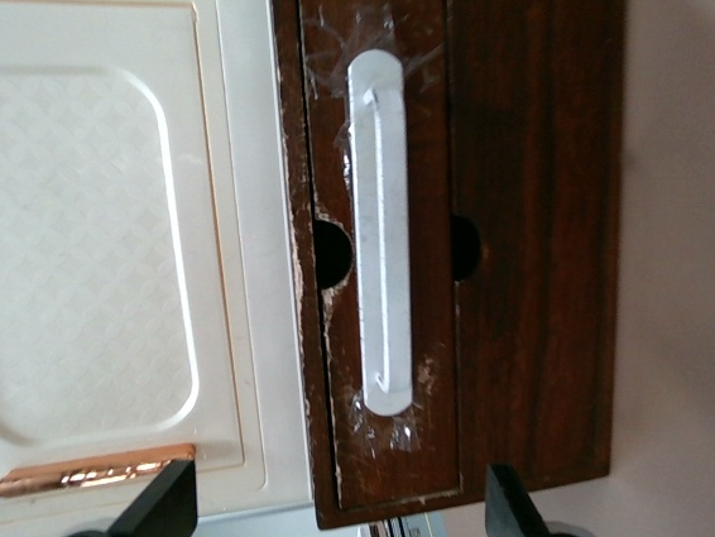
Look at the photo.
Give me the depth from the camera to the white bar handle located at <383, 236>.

Around 27.2cm.

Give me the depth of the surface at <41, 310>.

Around 27.4cm.

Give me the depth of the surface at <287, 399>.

Around 30.4cm.

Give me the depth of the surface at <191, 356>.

Around 29.1cm.

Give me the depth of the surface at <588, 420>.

Around 33.5cm.

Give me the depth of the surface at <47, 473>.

Around 28.0cm.

